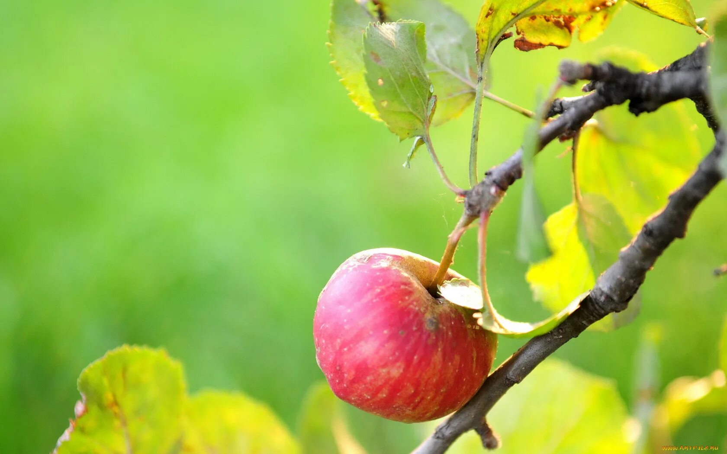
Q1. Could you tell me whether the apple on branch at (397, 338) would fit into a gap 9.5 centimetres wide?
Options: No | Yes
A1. Yes

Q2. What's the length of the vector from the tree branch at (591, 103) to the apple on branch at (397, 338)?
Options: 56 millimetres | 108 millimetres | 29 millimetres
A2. 108 millimetres

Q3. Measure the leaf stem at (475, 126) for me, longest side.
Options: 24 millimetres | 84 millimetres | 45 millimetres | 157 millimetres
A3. 45 millimetres

